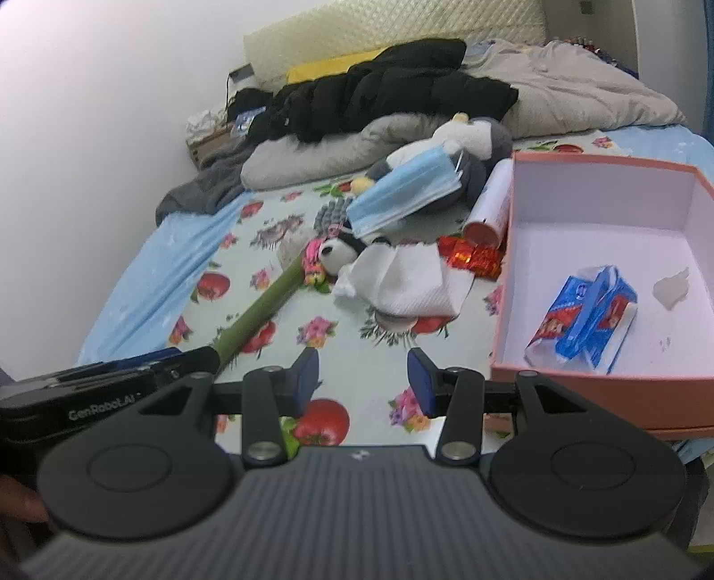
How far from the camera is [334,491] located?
0.164 ft

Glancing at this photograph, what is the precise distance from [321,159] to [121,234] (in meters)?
1.171

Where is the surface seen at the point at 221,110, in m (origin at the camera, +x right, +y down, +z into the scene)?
(-0.869, -1.030, 1.735)

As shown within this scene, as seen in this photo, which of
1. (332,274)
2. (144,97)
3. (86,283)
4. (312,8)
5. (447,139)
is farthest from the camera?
(312,8)

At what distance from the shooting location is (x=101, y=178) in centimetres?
114.2

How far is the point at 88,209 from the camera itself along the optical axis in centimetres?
108.0

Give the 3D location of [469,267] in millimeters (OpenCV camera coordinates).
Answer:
(144, -13, 427)

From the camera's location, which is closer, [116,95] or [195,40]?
[116,95]

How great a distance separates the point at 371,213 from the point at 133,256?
1420mm

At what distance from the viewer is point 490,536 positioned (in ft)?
0.122

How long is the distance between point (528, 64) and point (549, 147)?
50.6 centimetres

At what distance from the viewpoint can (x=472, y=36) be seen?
1459 mm

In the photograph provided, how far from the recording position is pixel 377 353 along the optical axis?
39.0cm

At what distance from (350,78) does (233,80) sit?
1541 millimetres

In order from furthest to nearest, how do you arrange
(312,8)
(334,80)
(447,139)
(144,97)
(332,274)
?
(312,8) → (144,97) → (334,80) → (447,139) → (332,274)

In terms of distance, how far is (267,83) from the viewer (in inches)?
70.50

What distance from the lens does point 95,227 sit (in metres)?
1.130

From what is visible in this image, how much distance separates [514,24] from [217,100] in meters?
1.919

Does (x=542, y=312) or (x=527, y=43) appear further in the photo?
(x=527, y=43)

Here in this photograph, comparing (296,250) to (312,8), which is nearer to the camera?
(296,250)

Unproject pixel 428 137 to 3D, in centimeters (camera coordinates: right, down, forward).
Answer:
(15.2, -31.9, 69.8)

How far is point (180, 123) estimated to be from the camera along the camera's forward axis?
1637 mm

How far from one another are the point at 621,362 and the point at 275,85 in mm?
2166
